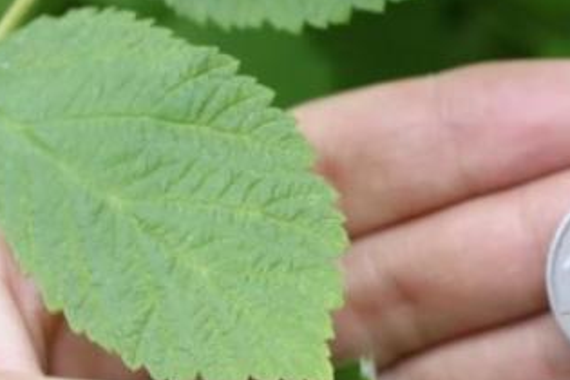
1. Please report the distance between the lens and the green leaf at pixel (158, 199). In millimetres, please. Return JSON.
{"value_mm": 284}
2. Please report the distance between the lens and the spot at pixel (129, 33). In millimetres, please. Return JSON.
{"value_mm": 295}
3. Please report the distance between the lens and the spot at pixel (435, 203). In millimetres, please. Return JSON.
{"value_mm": 340}
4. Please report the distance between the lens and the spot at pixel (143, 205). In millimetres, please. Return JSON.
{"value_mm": 284}
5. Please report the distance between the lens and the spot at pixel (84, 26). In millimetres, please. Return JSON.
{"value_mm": 296}
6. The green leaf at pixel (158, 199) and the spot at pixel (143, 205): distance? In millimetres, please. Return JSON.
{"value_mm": 2}
